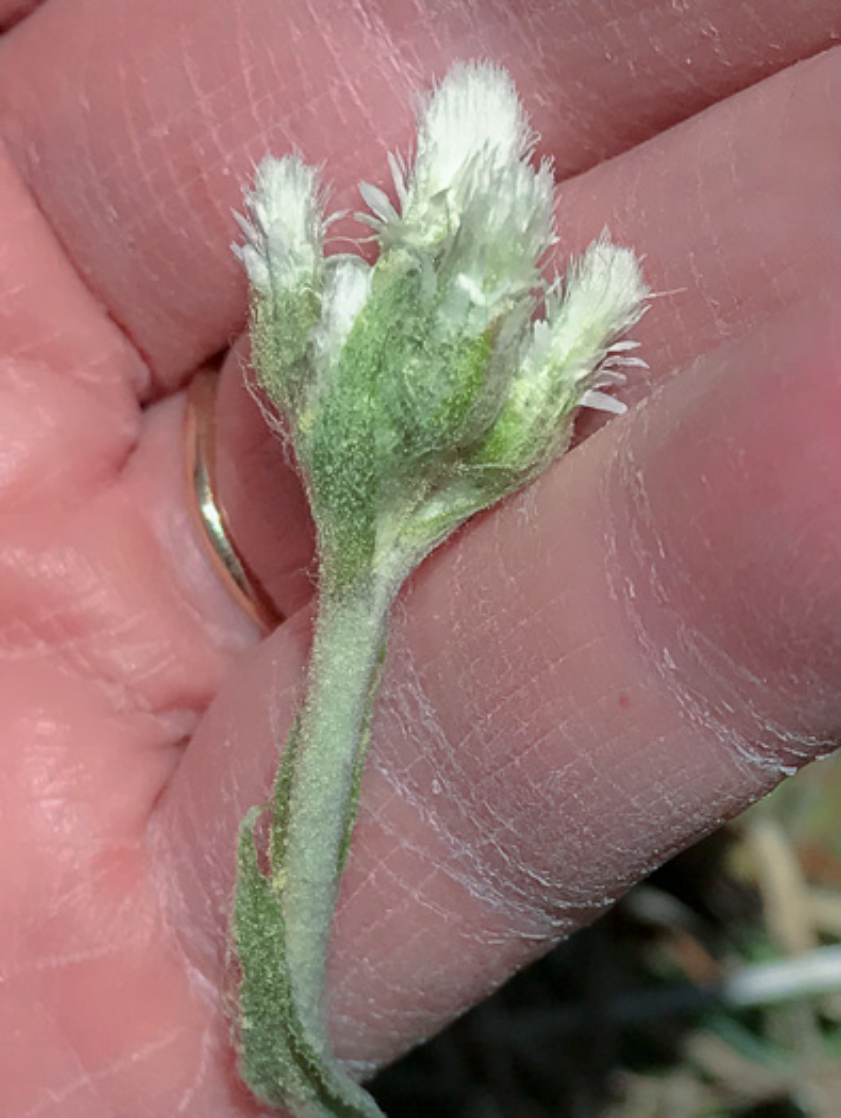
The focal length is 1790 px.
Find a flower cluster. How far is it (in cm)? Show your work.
Location: (433, 324)
Edges: (369, 559), (488, 64)
Apparent span = √((488 − 369)² + (559 − 64)²) = 509 px
Actual span ≈ 2.2 cm
Distance = focal length × actual span / apparent span = 1790 × 2.2 / 509 = 7.7 cm
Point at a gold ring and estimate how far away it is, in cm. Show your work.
Location: (213, 505)
Edges: (192, 380), (260, 627)
Apparent span = √((260 − 192)² + (627 − 380)²) = 256 px
Actual span ≈ 1.4 cm
Distance = focal length × actual span / apparent span = 1790 × 1.4 / 256 = 9.8 cm
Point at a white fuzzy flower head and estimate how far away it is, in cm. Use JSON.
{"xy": [467, 167], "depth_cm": 7.5}
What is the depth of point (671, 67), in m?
0.084
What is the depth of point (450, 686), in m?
0.081
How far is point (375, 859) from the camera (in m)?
0.085
